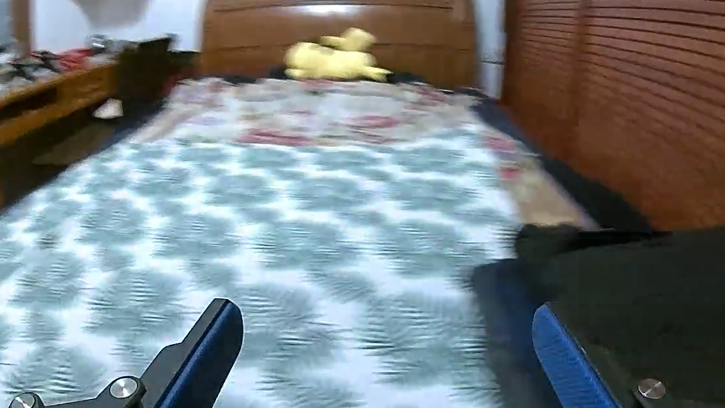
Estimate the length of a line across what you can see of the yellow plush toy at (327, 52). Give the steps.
Real size ≈ 40.6 cm
Edge pixels: (286, 52), (371, 54)
Apparent size = √((371 - 286)² + (54 - 52)²) = 85 px
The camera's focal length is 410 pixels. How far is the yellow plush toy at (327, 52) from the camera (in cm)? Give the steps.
Distance from the camera = focal length · real size / apparent size = 410 · 40.6 / 85 = 195.8 cm
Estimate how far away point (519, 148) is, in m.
0.943
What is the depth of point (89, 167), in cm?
88.7
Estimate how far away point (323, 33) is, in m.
1.933
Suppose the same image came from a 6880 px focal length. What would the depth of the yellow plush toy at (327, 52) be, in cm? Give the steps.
Distance from the camera = focal length · real size / apparent size = 6880 · 40.6 / 85 = 3286.2 cm
